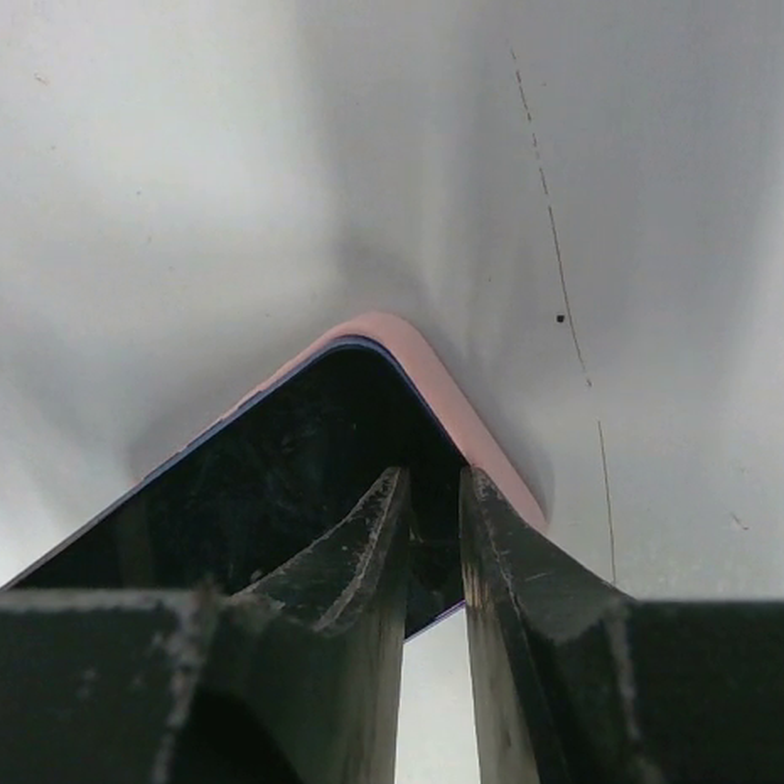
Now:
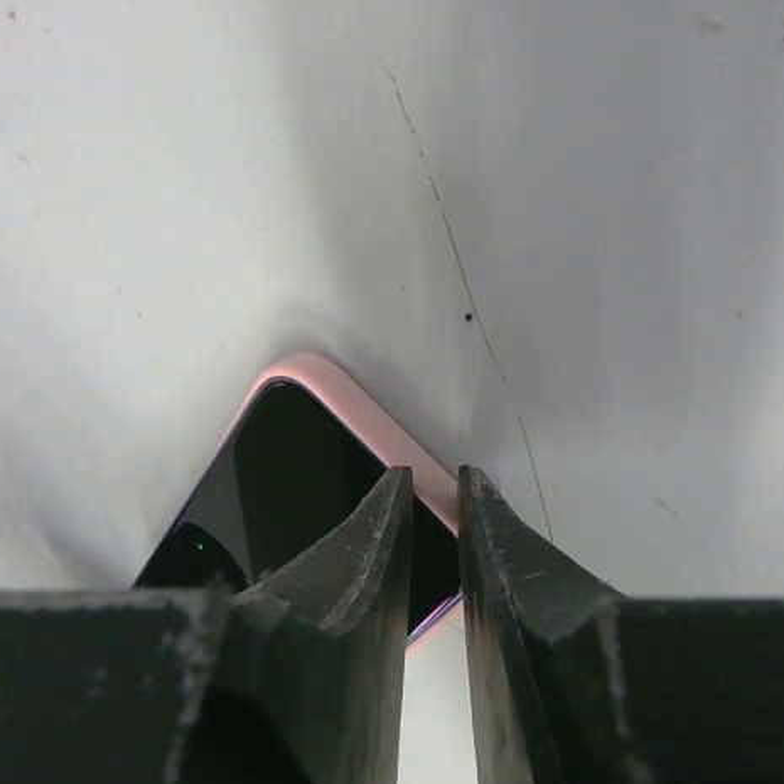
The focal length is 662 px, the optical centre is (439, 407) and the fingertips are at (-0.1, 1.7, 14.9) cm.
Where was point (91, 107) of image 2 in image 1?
[134, 31]
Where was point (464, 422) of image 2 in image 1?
[540, 417]
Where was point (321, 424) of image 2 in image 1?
[391, 390]
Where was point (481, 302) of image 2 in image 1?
[576, 306]
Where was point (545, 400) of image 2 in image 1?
[630, 409]
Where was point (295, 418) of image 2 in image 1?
[362, 383]
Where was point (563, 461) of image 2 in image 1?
[637, 468]
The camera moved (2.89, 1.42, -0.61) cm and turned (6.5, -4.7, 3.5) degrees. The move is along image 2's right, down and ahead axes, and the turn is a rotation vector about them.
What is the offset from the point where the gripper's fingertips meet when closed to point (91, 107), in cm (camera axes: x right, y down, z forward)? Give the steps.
In image 1: (134, 31)
Lens distortion: small
Corrected for the turn = (134, 31) rotated by (-6.5, 4.7, -3.5) degrees = (193, 151)
Parallax in x = 193 - 91 = 102 px
Pixels from centre = 193 - 439 = -246 px
Depth = (focal length * move right - pixels from centre * move ahead) / parallax = (662 * 2.89 - (-246) * (-0.61)) / 102 = (1913.18 - 150.06) / 102 = 1763.12 / 102 = 17.3 cm
Right of the camera ≈ -9.2 cm
Down from the camera ≈ -8.0 cm
Offset = (right, down, depth) - fingertips = (-9.2, -8.0, 17.3) - (-0.1, 1.7, 14.9) = (-9.1, -9.7, 2.4) cm
Would the fingertips close on that exact spot? no
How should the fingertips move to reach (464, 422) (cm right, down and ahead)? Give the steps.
In image 1: (540, 417)
Lens distortion: small
Corrected for the turn = (540, 417) rotated by (-6.5, 4.7, -3.5) degrees = (600, 485)
Parallax in x = 600 - 464 = 136 px
Pixels from centre = 600 - 439 = 161 px
Depth = (focal length * move right - pixels from centre * move ahead) / parallax = (662 * 2.89 - 161 * (-0.61)) / 136 = (1913.18 - (-98.21)) / 136 = 2011.39 / 136 = 14.8 cm
Right of the camera = (x - centre x) * depth / focal length = (464 - 439) * 14.8 / 662 = 0.6 cm
Down from the camera = (y - centre y) * depth / focal length = (422 - 407) * 14.8 / 662 = 0.3 cm
Offset = (right, down, depth) - fingertips = (0.6, 0.3, 14.8) - (-0.1, 1.7, 14.9) = (0.7, -1.4, -0.1) cm
Would the fingertips close on that exact spot? maybe
